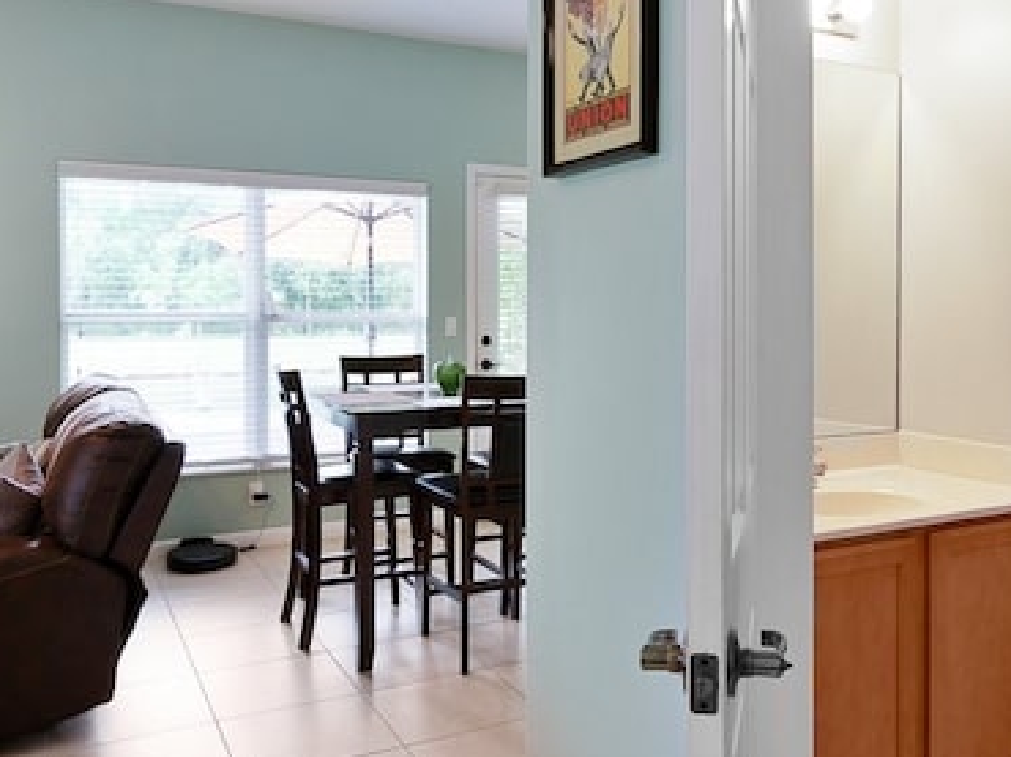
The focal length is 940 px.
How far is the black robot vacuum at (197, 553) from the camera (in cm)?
474.2
